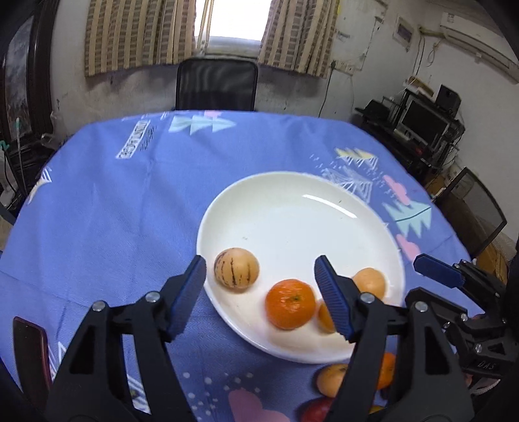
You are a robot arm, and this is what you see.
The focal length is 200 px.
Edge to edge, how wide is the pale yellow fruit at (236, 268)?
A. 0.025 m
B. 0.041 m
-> B
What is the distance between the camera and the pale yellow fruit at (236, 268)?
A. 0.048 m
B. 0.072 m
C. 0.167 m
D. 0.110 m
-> C
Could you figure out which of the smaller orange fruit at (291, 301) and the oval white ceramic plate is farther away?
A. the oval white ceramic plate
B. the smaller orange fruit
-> A
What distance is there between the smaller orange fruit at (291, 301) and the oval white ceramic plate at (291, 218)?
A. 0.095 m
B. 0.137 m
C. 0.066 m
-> B
